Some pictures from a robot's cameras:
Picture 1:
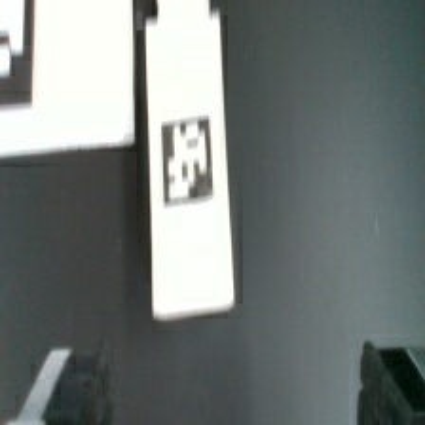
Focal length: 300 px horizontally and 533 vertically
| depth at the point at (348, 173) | 5.8 in |
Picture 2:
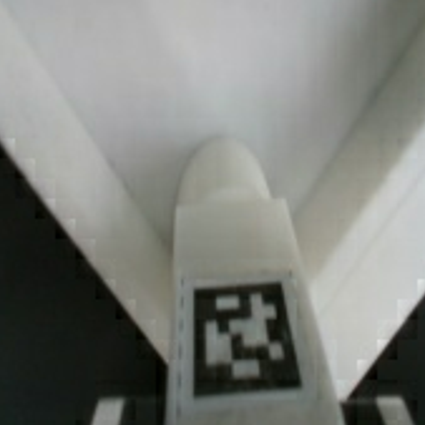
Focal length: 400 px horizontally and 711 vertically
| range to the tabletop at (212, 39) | 4.9 in |
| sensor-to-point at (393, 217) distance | 4.6 in |
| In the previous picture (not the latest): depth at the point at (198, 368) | 5.4 in |
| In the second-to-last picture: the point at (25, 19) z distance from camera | 5.8 in |
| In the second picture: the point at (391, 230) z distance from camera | 4.6 in |
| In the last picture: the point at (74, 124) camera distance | 4.9 in |
